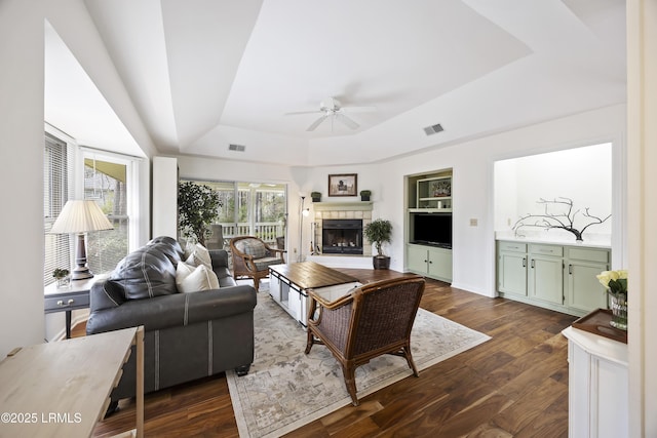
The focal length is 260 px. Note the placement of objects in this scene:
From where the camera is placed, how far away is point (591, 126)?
9.98 feet

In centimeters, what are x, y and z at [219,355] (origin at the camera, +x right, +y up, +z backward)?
(-83, -104, -194)

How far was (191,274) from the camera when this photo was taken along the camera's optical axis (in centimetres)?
211

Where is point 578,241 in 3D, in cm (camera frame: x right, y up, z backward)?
(336, -30, -344)

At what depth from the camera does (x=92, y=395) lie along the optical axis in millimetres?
767

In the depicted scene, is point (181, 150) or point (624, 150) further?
point (181, 150)

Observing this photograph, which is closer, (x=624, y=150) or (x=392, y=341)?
(x=392, y=341)

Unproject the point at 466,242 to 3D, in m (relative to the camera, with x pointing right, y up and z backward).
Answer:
(2.38, -0.41, -4.40)

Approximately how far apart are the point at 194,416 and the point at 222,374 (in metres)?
0.44

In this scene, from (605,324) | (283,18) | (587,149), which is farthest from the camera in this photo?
(587,149)

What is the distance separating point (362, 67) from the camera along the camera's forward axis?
2.96 m

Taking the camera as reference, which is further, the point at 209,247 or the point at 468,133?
the point at 209,247

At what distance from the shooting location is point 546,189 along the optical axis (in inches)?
159

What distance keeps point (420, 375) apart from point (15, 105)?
285cm

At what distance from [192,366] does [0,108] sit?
1.77m

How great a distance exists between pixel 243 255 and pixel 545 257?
446 cm

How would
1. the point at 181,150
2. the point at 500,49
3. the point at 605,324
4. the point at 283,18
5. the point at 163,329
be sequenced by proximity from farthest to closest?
the point at 181,150 > the point at 500,49 > the point at 283,18 > the point at 163,329 > the point at 605,324

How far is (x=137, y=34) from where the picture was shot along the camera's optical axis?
1.75 m

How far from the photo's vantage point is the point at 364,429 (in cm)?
158

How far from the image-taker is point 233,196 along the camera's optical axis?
5.83 meters

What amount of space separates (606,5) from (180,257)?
13.9 feet

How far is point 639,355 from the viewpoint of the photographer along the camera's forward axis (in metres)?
0.89

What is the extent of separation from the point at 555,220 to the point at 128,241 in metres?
6.44
